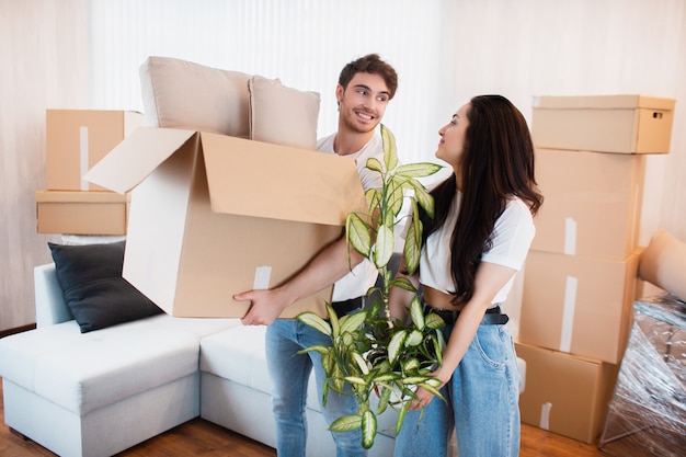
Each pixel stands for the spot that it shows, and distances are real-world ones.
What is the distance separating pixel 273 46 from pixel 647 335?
8.89 feet

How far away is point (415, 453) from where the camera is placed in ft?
4.68

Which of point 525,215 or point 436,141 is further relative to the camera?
point 436,141

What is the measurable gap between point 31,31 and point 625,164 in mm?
3330

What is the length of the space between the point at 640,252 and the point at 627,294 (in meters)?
0.24

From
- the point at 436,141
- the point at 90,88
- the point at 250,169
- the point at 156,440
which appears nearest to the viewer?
the point at 250,169

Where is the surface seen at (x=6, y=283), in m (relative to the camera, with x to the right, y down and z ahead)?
(-2.00, 0.33, 3.64)

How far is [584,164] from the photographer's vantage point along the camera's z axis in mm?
2555

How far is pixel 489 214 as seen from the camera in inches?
51.4

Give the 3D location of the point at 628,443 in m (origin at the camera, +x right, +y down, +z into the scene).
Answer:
(1.21, 0.91, 2.60)

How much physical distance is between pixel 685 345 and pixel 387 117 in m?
1.89

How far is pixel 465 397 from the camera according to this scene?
1.37 metres

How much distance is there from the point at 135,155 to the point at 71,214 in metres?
2.37

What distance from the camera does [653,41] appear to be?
278 centimetres

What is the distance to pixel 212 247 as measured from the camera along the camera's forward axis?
4.23 feet

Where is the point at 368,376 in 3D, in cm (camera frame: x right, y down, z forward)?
(5, 31, 129)

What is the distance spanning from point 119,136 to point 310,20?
52.3 inches

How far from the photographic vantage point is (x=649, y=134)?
2484 mm

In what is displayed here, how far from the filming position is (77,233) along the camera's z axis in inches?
134

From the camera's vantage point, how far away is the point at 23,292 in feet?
12.3

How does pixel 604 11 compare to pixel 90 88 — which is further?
pixel 90 88

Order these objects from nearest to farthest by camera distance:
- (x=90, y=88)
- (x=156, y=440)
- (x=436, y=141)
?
(x=156, y=440) → (x=436, y=141) → (x=90, y=88)
